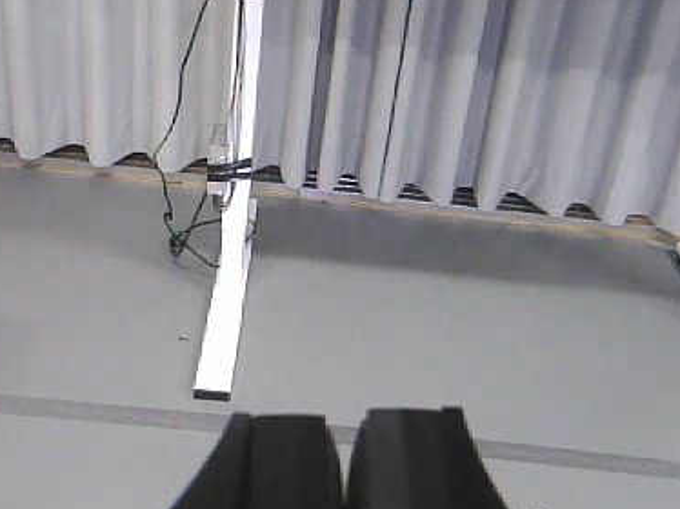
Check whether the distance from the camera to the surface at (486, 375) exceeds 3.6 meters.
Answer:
Nope.
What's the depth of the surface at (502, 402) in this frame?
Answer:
1.58 meters.
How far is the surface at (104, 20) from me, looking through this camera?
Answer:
1.93 meters.
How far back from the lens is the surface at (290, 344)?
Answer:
1.65 meters.
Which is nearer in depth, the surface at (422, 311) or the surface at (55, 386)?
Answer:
The surface at (55, 386).
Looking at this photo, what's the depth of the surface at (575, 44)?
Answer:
1.96 meters.
